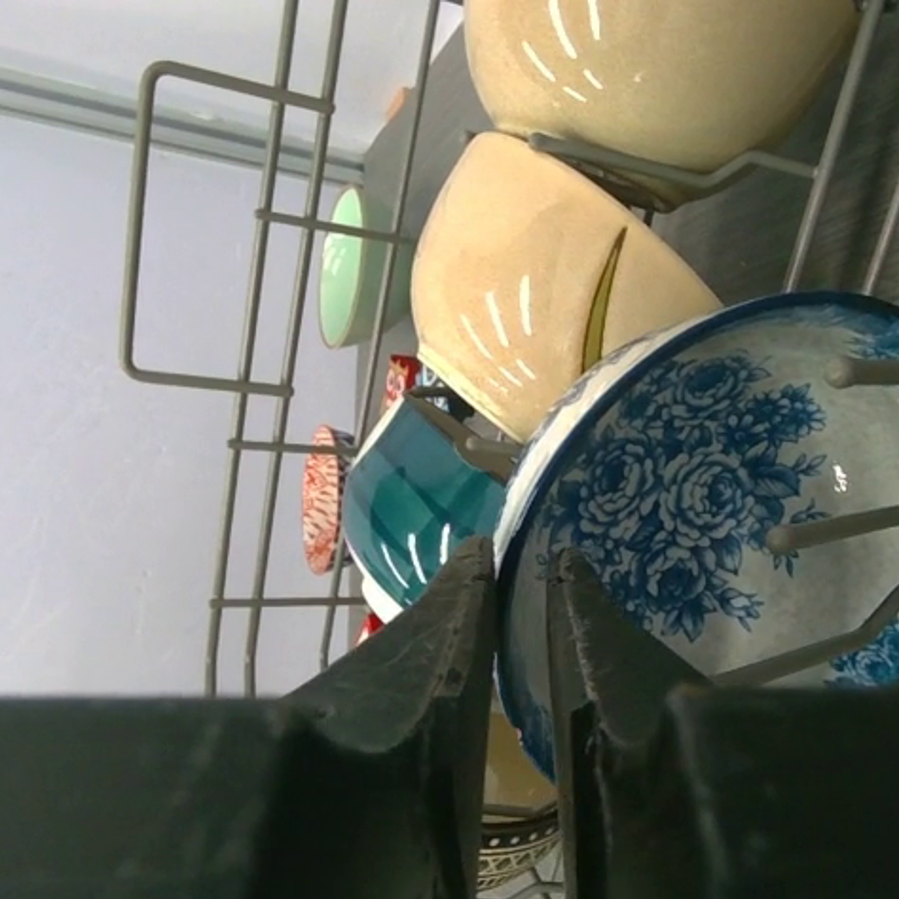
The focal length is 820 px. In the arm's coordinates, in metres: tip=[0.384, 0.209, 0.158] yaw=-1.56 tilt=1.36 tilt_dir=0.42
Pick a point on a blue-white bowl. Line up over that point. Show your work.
Blue-white bowl: at (698, 444)
Where the gripper would land: (883, 585)
Offset right in the image ~ -0.004 m
Offset up in the image ~ 0.029 m
Image right, in the arm's axes = (cos(yaw), sin(yaw)) = (cos(-1.56), sin(-1.56)) = (0.011, -1.000)
Image up, in the arm's axes = (-sin(yaw), cos(yaw)) = (1.000, 0.011)
Move = offset right * image right + offset up * image up = -0.004 * (0.011, -1.000) + 0.029 * (1.000, 0.011) = (0.029, 0.004) m
Goal = tip + move = (0.384, 0.209) + (0.029, 0.004) = (0.413, 0.213) m
Length of the move = sqrt(0.029**2 + 0.004**2) = 0.029 m
Lined up already (within 0.02 m)? 0.029 >= 0.02, so no
